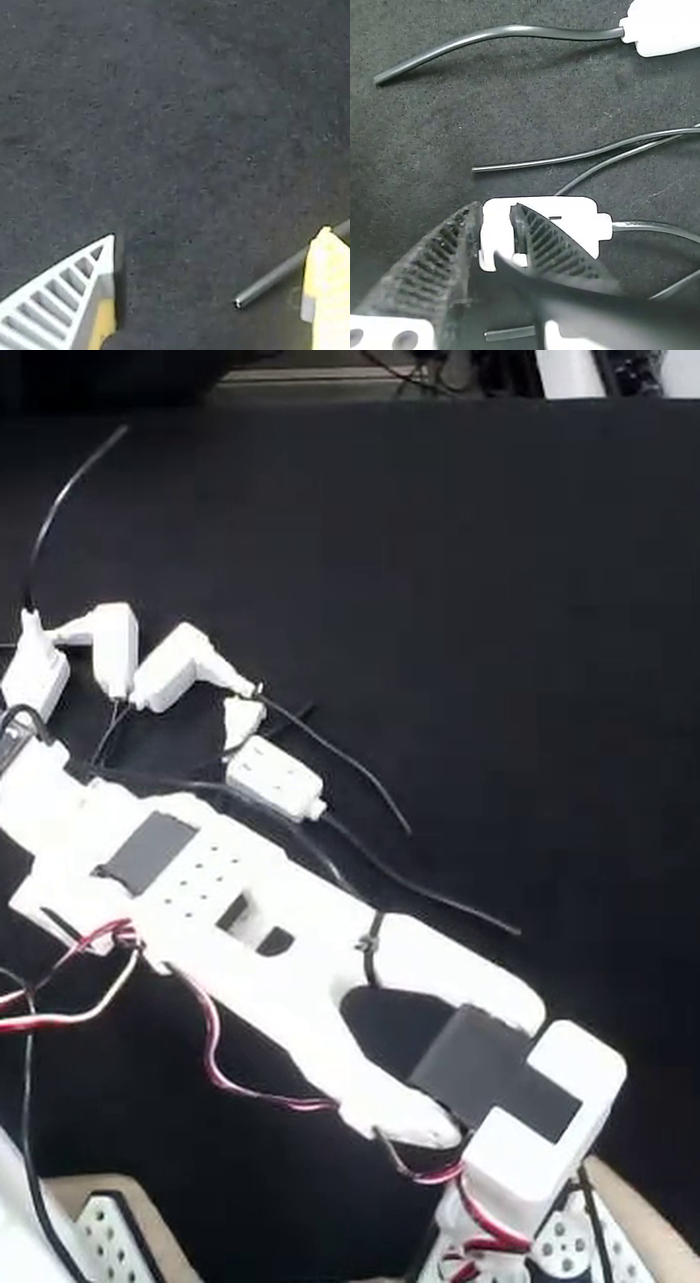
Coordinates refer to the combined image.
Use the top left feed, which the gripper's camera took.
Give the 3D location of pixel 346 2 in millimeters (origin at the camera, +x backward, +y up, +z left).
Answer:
(-266, 77, -77)

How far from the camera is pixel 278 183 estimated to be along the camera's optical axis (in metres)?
0.223

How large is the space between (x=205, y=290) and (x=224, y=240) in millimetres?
19

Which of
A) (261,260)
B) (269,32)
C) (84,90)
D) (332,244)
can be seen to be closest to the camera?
(332,244)

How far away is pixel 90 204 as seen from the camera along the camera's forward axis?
211mm

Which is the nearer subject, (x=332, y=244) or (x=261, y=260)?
(x=332, y=244)

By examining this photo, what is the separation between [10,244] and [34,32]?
9.1 cm

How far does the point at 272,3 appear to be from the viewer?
0.261 metres

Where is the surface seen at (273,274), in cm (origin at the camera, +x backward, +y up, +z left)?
(-20.4, -3.4, -3.3)

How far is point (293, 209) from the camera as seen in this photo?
220 millimetres

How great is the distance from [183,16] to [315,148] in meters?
0.079

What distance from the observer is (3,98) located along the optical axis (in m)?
0.225

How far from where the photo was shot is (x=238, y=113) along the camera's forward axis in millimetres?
235

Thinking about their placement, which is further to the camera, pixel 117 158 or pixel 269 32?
pixel 269 32

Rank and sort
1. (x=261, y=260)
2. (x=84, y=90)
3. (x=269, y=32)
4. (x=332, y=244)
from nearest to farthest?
(x=332, y=244) < (x=261, y=260) < (x=84, y=90) < (x=269, y=32)

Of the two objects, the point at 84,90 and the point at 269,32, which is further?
the point at 269,32

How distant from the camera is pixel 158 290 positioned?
0.201 metres

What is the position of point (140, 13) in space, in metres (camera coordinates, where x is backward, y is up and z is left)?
(-0.250, 0.069, 0.015)

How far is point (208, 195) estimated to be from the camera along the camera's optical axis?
0.218m

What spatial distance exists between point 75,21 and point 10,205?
0.279 feet

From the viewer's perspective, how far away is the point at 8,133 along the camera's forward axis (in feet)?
0.720

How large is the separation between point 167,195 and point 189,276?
30 mm

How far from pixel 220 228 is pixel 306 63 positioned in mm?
84
